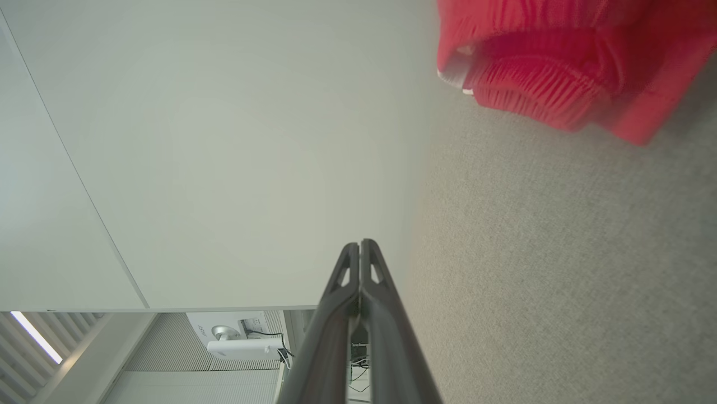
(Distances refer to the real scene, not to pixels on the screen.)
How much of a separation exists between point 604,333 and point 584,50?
13.1cm

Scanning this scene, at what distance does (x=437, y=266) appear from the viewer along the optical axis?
13.34 inches

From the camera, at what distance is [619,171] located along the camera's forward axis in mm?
119

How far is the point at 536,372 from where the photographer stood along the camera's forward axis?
6.89 inches

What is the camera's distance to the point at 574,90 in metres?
0.106

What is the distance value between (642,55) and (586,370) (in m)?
0.151

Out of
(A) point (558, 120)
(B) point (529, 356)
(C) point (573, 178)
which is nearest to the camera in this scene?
(A) point (558, 120)

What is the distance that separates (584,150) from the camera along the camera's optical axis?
0.136m

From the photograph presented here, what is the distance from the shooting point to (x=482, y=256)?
23.6cm

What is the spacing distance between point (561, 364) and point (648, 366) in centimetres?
5.2

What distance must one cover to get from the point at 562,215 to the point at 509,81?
0.266 ft

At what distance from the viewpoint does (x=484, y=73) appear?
0.477 ft

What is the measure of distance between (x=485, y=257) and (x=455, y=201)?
0.247ft

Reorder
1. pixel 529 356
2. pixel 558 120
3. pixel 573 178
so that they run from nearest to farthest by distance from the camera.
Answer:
pixel 558 120 → pixel 573 178 → pixel 529 356

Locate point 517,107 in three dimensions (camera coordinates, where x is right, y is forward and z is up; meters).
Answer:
(0.084, 0.142, 0.049)

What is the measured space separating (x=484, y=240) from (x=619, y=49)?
0.534 ft

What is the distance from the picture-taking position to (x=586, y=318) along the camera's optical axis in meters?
0.139

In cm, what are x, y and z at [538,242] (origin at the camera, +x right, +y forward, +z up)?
(11.4, 17.1, -2.6)

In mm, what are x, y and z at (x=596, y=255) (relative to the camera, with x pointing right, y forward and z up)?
(118, 133, -27)

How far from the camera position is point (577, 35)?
0.349 feet

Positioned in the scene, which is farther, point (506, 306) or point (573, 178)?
point (506, 306)

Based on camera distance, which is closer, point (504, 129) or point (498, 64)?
point (498, 64)

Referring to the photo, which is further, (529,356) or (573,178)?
(529,356)
